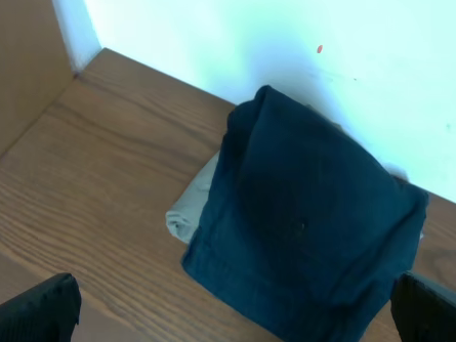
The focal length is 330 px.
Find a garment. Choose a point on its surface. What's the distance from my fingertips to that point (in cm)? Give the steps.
Where the fingertips would meet: at (233, 290), depth ≈ 9.5 cm
Garment: at (301, 250), depth ≈ 37.9 cm
Ahead = object depth - fingertip depth = 37.9 - 9.5 = 28.4 cm
Right of the fingertips ≈ 7.5 cm
Down from the fingertips ≈ 5.5 cm
Total distance = √(ahead² + right² + down²) = √(28.4² + 7.5² + 5.5²) = 29.9 cm
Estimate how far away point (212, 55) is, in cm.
47.1
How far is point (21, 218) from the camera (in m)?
0.442
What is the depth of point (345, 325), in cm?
37.4
